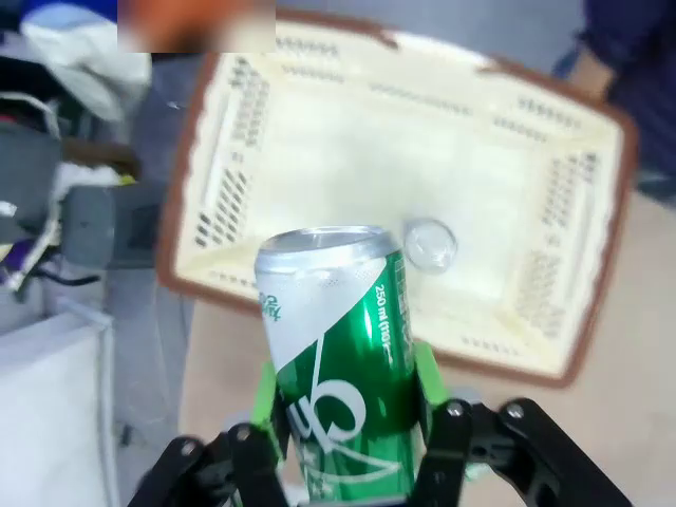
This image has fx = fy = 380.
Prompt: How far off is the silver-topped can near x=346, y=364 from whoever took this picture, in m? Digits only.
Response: 0.115

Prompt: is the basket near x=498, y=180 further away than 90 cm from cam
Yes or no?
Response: No

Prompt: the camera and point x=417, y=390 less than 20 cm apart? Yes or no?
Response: Yes

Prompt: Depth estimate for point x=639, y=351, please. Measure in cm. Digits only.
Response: 51.8

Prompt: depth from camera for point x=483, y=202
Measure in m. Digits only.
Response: 0.474

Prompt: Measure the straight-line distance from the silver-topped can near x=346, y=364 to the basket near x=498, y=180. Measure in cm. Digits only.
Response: 43.2

